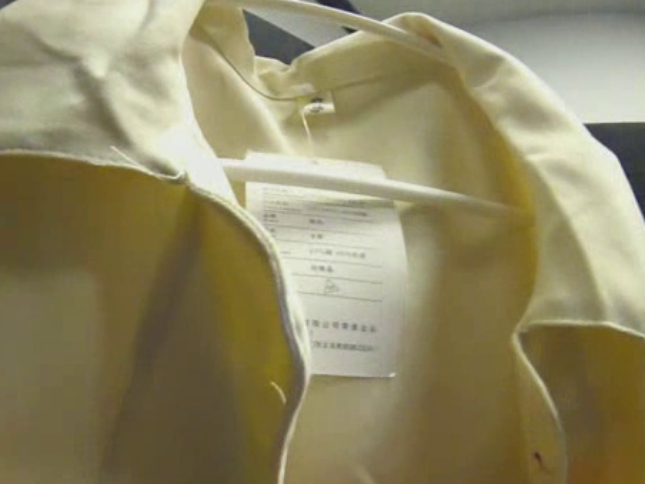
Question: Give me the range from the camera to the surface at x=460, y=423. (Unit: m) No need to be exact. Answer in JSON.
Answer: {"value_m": 0.14}

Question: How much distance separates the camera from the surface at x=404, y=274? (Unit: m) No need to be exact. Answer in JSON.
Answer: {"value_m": 0.16}

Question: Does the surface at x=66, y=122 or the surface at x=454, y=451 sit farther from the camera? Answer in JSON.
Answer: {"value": "surface at x=454, y=451"}

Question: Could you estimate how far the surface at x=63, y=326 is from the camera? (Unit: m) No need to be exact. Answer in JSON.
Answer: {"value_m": 0.10}

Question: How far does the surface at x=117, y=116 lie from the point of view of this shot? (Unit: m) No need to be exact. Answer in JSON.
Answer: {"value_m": 0.10}

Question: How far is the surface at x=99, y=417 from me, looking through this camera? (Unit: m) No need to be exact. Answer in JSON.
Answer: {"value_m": 0.10}

